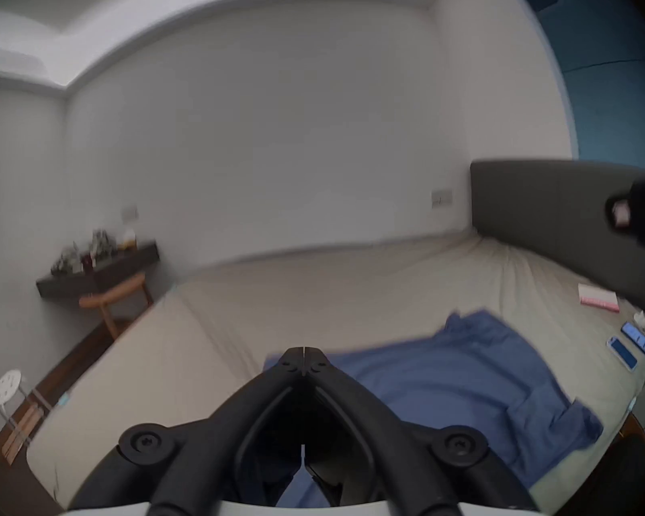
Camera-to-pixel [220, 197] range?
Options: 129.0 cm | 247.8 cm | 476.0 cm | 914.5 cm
129.0 cm

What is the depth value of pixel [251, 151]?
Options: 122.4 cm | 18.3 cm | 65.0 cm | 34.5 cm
122.4 cm

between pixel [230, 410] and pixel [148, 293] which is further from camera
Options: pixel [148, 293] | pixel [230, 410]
pixel [148, 293]

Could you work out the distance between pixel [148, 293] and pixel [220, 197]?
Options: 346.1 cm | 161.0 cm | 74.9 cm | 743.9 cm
74.9 cm

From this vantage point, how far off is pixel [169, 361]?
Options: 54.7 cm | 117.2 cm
54.7 cm

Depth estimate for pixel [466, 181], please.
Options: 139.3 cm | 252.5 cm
139.3 cm

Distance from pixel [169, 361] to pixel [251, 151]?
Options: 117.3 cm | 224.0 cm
117.3 cm

